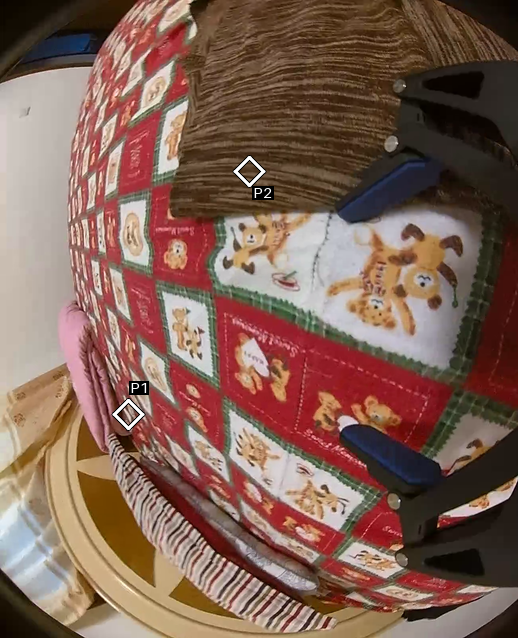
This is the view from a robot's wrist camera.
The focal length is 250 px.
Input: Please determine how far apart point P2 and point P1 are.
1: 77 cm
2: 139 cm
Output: 1
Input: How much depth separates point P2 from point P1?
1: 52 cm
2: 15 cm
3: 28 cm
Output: 1
